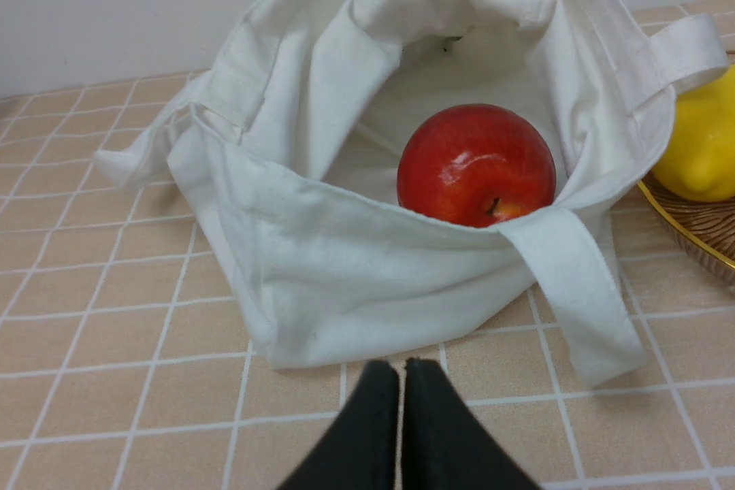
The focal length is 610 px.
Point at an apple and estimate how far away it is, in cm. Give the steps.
Position in the image: (475, 165)
Edges: (399, 166), (553, 166)
Size in the image = 553 − 399 = 154 px
True size ≈ 7.5 cm
Depth = focal length × true size ÷ size in the image = 610 × 7.5 ÷ 154 = 29.7 cm
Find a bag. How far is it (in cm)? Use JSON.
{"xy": [331, 265], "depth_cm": 23.2}
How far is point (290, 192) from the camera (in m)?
0.213
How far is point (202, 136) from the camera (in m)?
0.245
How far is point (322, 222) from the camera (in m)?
0.220
